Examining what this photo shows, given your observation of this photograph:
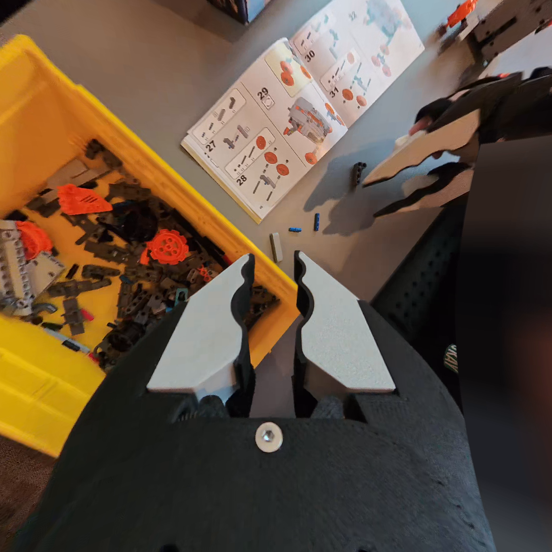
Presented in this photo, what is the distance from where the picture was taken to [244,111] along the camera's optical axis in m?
0.267

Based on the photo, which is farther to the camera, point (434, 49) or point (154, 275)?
point (434, 49)

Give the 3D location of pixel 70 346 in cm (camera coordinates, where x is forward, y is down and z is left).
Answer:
(24.1, 7.4, 21.4)

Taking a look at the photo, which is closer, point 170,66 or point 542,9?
point 170,66

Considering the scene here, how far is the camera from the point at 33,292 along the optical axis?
8.85 inches

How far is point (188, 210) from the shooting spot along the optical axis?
0.222 metres

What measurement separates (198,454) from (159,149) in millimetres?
297

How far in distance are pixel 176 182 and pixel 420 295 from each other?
372 millimetres

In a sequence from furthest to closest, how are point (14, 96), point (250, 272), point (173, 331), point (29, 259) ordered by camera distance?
point (29, 259) > point (14, 96) > point (250, 272) > point (173, 331)

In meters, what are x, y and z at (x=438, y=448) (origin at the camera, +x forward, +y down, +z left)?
(0.051, 0.038, -0.036)

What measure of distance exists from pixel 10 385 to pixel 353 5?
552 millimetres

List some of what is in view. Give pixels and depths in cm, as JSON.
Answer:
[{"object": "short blue pin", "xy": [295, 229], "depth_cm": 31.0}, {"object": "longer blue pin", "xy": [316, 221], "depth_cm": 32.0}, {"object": "yellow bin", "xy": [167, 179], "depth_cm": 18.7}, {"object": "grey table", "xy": [149, 74], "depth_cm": 24.7}, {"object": "black perforated chair", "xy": [418, 292], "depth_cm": 36.4}, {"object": "light grey beam", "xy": [276, 247], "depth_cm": 30.4}]

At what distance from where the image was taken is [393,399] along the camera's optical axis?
0.200 ft

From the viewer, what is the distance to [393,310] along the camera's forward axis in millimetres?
354

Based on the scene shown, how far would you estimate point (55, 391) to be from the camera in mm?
199

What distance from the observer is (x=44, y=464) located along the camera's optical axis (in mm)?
865

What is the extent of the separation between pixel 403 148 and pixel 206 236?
0.219 meters

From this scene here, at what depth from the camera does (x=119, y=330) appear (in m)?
0.228
